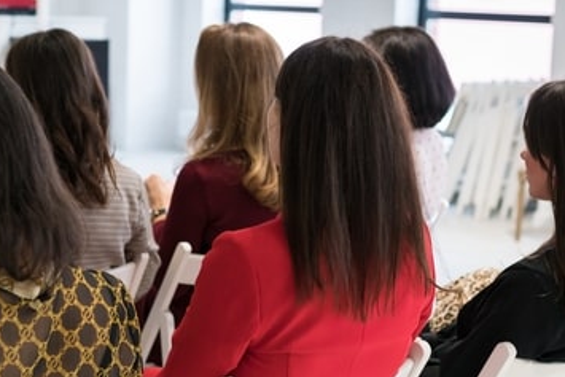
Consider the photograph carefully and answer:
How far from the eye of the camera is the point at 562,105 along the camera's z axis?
2.16 meters

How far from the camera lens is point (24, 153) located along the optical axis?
169cm

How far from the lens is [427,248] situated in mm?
1996

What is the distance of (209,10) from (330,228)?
8.11 metres

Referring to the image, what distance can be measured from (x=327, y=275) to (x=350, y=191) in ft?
0.42

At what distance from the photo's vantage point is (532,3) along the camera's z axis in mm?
7923

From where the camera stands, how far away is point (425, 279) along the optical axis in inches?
77.4

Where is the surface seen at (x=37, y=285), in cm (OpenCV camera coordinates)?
(-33, 13, 168)

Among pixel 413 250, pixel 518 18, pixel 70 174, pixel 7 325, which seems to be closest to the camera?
pixel 7 325

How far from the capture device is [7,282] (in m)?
1.65

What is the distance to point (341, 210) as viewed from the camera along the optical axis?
1.85 meters

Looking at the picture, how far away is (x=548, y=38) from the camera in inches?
310

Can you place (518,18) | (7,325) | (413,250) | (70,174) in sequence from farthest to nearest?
(518,18), (70,174), (413,250), (7,325)

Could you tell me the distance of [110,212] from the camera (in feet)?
8.79

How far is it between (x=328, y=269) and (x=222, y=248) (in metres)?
0.16

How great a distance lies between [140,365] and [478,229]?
5477mm

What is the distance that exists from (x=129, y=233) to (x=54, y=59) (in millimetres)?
434

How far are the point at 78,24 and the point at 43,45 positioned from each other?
681 centimetres

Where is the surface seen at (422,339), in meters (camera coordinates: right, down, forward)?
(0.25, 0.27, 2.26)

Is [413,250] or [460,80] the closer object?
[413,250]

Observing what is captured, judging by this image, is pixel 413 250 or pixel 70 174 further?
pixel 70 174

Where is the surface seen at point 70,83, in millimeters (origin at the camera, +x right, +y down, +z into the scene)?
(-426, -212, 2526)
